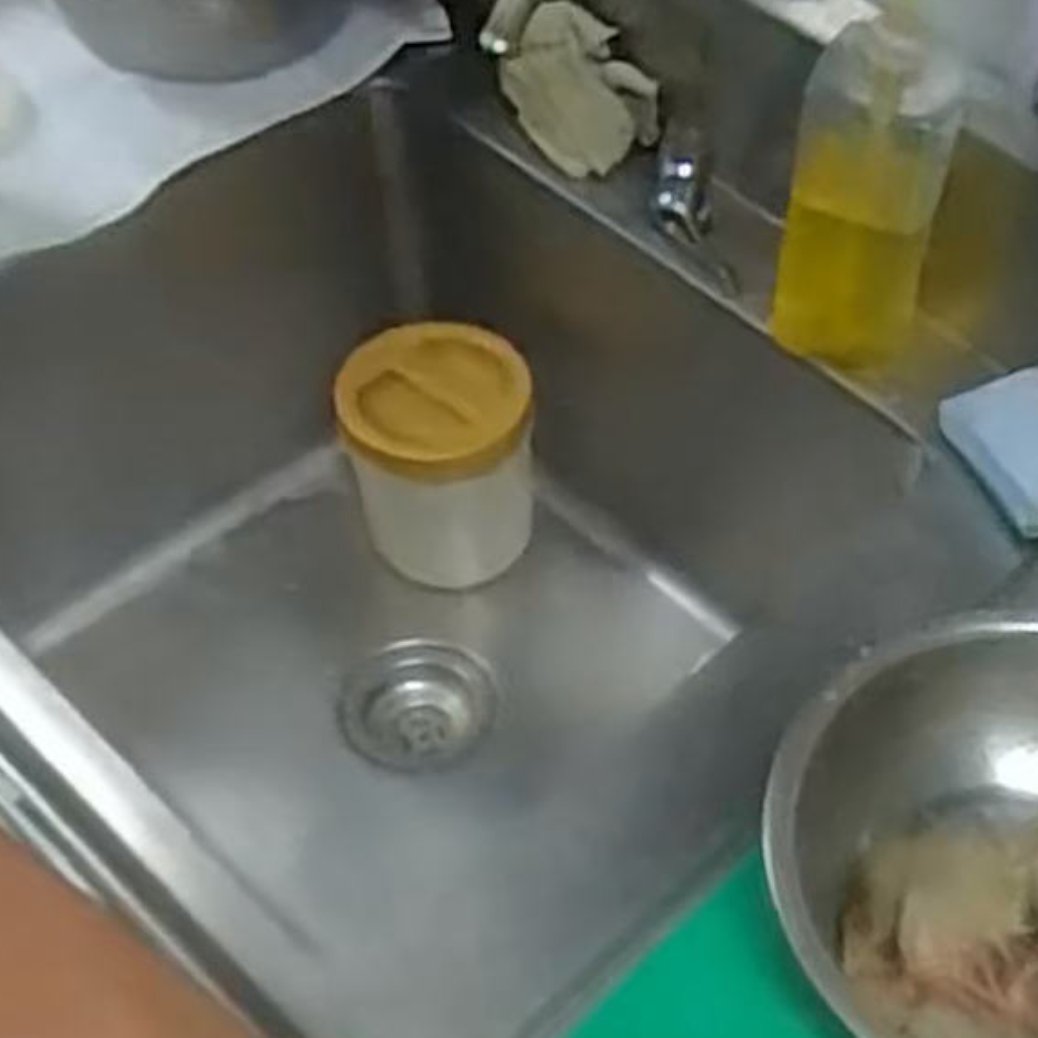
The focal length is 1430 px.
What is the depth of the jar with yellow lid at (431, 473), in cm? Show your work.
Edges: (431, 322), (433, 591)
Real size ~ 20.9 cm
Size in the image = sqrt((433 - 431)**2 + (591 - 322)**2) = 269 px
Distance from the camera = focal length * real size / size in the image = 1430 * 20.9 / 269 = 111.1 cm
